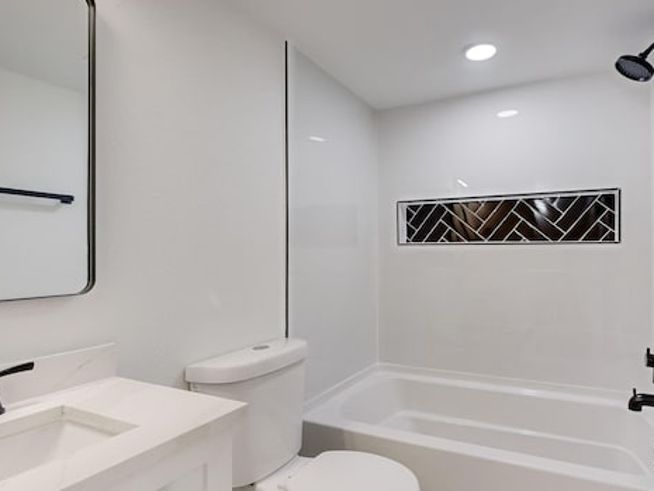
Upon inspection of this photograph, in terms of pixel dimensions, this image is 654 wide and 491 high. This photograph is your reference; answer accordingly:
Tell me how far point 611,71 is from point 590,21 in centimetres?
60

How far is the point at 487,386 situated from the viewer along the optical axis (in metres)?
2.52

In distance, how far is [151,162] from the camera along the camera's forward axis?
1385mm

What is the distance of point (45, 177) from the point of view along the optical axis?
44.2 inches

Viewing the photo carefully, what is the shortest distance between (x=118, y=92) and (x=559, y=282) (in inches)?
92.1

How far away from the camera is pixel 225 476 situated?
941 millimetres

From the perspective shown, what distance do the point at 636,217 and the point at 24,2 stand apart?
106 inches

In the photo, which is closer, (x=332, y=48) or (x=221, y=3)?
(x=221, y=3)

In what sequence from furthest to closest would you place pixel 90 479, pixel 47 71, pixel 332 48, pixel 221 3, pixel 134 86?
pixel 332 48
pixel 221 3
pixel 134 86
pixel 47 71
pixel 90 479

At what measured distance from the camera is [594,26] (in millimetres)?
1852

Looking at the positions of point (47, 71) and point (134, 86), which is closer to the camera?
point (47, 71)

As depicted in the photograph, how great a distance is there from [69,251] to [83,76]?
0.48 meters

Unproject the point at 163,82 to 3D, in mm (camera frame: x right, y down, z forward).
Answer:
(-543, -544, 1442)

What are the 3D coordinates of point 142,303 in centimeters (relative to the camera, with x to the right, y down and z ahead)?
(-57, 18, 134)

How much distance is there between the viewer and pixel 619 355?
7.40 feet

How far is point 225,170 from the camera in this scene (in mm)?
1686

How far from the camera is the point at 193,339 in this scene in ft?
4.93

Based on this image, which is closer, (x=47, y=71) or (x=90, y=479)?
(x=90, y=479)

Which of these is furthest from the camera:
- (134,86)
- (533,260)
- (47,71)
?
(533,260)

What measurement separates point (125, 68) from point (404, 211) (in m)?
1.96

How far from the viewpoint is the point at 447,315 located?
2.70 metres

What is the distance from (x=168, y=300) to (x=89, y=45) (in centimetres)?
78

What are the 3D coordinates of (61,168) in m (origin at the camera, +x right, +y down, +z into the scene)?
(-0.71, -0.21, 1.15)
